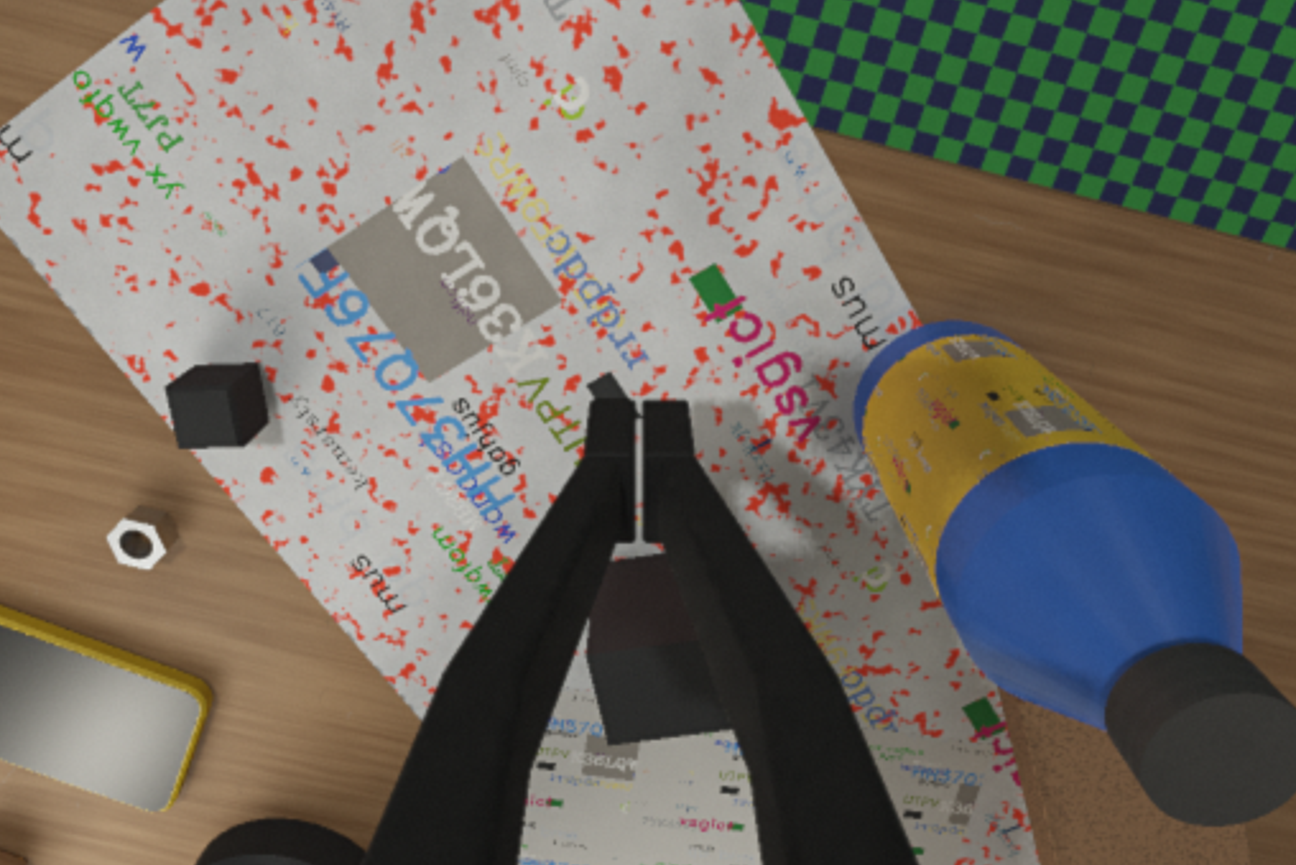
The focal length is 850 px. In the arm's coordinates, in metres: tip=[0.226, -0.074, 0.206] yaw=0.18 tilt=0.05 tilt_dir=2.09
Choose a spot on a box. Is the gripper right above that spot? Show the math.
Box: at (1128, 856)
Spot straight below the gripper: (643, 298)
Gap right in the picture ≈ 0.183 m
Gap up in the picture ≈ -0.208 m
Picture right, in the arm's axes = (cos(yaw), sin(yaw)) = (cos(0.18), sin(0.18)) = (0.984, 0.179)
Picture up, in the arm's axes = (-sin(yaw), cos(yaw)) = (-0.179, 0.984)
Move = gap right · picture right + gap up · picture up = 0.183 · (0.984, 0.179) + (-0.208) · (-0.179, 0.984) = (0.217, -0.172) m
Goal = tip + move = (0.226, -0.074) + (0.217, -0.172) = (0.443, -0.246) m
Distance to move = √(0.217² + (-0.172)²) = 0.277 m
Lined up (within 0.02 m)? 0.277 ≥ 0.02, so no
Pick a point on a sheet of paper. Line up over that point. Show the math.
Sheet of paper: at (690, 838)
Spot straight below the gripper: (643, 298)
Gap right in the picture ≈ 0.020 m
Gap up in the picture ≈ -0.240 m
Picture right, in the arm's axes = (cos(yaw), sin(yaw)) = (cos(0.18), sin(0.18)) = (0.984, 0.179)
Picture up, in the arm's axes = (-sin(yaw), cos(yaw)) = (-0.179, 0.984)
Move = gap right · picture right + gap up · picture up = 0.020 · (0.984, 0.179) + (-0.240) · (-0.179, 0.984) = (0.063, -0.233) m
Goal = tip + move = (0.226, -0.074) + (0.063, -0.233) = (0.289, -0.307) m
Distance to move = √(0.063² + (-0.233)²) = 0.241 m
Lined up to begin with (within 0.02 m)? 0.241 ≥ 0.02, so no
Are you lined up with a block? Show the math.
Block: at (649, 657)
Spot straight below the gripper: (643, 298)
Gap right in the picture ≈ 0.003 m
Gap up in the picture ≈ -0.105 m
Picture right, in the arm's axes = (cos(yaw), sin(yaw)) = (cos(0.18), sin(0.18)) = (0.984, 0.179)
Picture up, in the arm's axes = (-sin(yaw), cos(yaw)) = (-0.179, 0.984)
Move = gap right · picture right + gap up · picture up = 0.003 · (0.984, 0.179) + (-0.105) · (-0.179, 0.984) = (0.022, -0.103) m
Goal = tip + move = (0.226, -0.074) + (0.022, -0.103) = (0.248, -0.177) m
Distance to move = √(0.022² + (-0.103)²) = 0.105 m
Lined up (within 0.02 m)? 0.105 ≥ 0.02, so no
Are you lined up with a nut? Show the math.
Nut: at (139, 547)
Spot straight below the gripper: (643, 298)
Gap right in the picture ≈ -0.191 m
Gap up in the picture ≈ -0.099 m
Picture right, in the arm's axes = (cos(yaw), sin(yaw)) = (cos(0.18), sin(0.18)) = (0.984, 0.179)
Picture up, in the arm's axes = (-sin(yaw), cos(yaw)) = (-0.179, 0.984)
Move = gap right · picture right + gap up · picture up = -0.191 · (0.984, 0.179) + (-0.099) · (-0.179, 0.984) = (-0.170, -0.132) m
Goal = tip + move = (0.226, -0.074) + (-0.170, -0.132) = (0.056, -0.206) m
Distance to move = √((-0.170)² + (-0.132)²) = 0.215 m
Lined up (within 0.02 m)? 0.215 ≥ 0.02, so no
